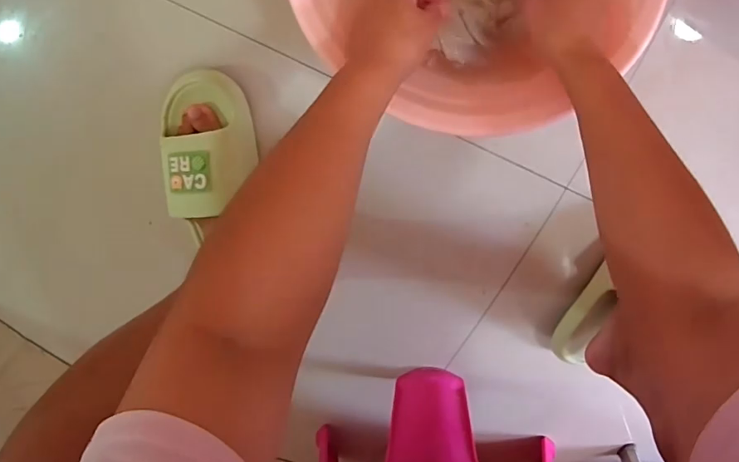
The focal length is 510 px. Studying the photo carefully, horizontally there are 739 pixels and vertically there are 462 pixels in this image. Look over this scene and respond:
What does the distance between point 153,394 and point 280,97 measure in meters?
0.360

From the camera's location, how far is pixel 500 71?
17.34 inches

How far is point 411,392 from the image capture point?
674 mm

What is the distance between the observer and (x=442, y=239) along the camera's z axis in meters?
0.597

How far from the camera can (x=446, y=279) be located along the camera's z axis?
61.9 cm

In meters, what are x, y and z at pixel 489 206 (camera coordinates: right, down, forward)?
(0.134, -0.026, 0.563)

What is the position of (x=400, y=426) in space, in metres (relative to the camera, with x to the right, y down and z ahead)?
(0.033, 0.256, 0.633)

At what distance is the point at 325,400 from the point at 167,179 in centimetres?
42.9

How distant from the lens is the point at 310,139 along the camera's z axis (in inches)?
12.14

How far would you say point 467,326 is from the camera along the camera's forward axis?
0.644 m

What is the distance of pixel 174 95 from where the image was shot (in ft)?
1.688

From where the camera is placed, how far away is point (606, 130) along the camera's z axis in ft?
1.040

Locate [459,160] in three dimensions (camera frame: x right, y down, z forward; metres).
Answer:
(0.098, -0.077, 0.550)

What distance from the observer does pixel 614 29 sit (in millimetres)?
385
